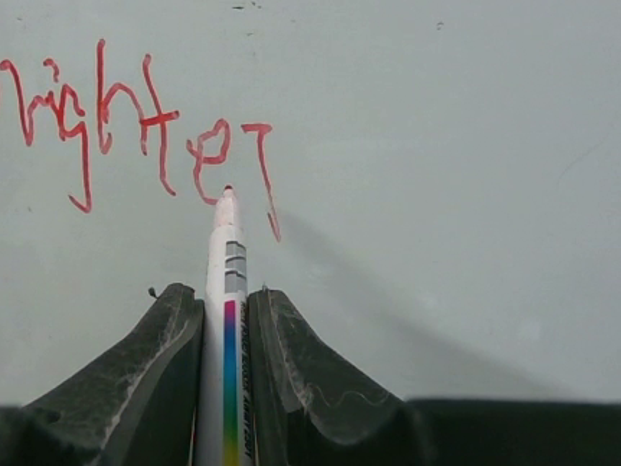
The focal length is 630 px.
Operator: Is the spot at <68, 372> in front of the marker at <226, 370>, as seen from the camera? True or false?
Robot: false
Operator: Is the spot at <408, 13> in front of the spot at <173, 179>, as seen from the camera? True or false?
Robot: true
Operator: Is the spot at <530, 87> in front of the spot at <16, 351>, as seen from the camera? True or false?
Robot: true
Operator: Is the spot at <602, 196> in front of the spot at <352, 377>, as seen from the camera? True or false?
Robot: false
Operator: What distance is there between the spot at <173, 179> and the marker at <226, 370>? Round it. Answer in a sentence.
Robot: The spot at <173, 179> and the marker at <226, 370> are 0.13 m apart.
